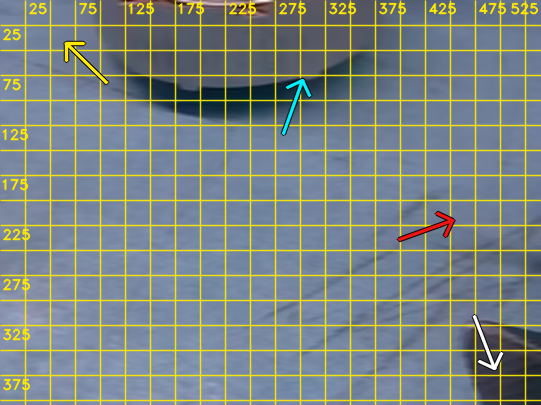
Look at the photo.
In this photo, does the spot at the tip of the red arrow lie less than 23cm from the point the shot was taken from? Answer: yes
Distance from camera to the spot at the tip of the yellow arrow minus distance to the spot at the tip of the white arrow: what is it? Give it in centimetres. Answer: 15.8
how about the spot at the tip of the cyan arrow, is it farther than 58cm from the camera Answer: no
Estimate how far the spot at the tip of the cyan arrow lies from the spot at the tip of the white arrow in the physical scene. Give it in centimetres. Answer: 15.4
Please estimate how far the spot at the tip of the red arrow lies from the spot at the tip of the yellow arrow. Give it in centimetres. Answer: 15.2
